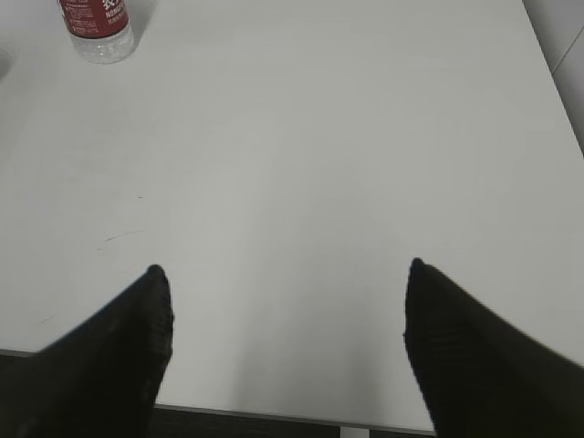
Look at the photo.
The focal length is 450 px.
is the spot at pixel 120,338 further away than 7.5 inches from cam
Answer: no
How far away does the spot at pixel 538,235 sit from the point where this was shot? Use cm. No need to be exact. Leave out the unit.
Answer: 40
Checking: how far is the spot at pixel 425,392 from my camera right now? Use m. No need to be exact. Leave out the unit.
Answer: 0.11
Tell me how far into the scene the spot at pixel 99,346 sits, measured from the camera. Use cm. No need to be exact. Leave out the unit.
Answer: 8
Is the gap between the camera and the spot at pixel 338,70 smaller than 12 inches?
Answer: no
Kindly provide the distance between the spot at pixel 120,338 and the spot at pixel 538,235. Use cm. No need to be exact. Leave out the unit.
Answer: 40
